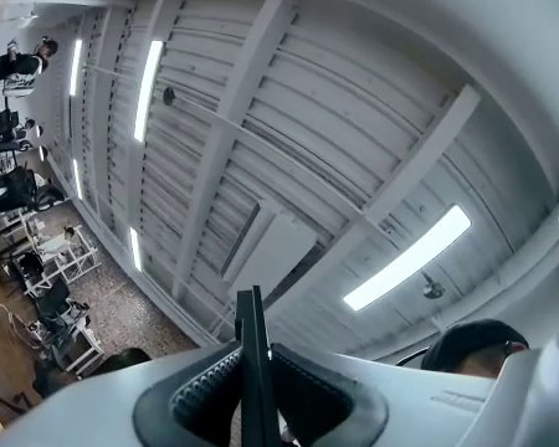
Which is more close to camera, the spot at <378, 134> or the spot at <195, 236>? -> spot at <378, 134>
Which is more close to camera, the spot at <152, 173> or the spot at <177, 255>? -> spot at <152, 173>
Which is more close to camera, the spot at <143, 282> or the spot at <131, 209>? -> spot at <131, 209>
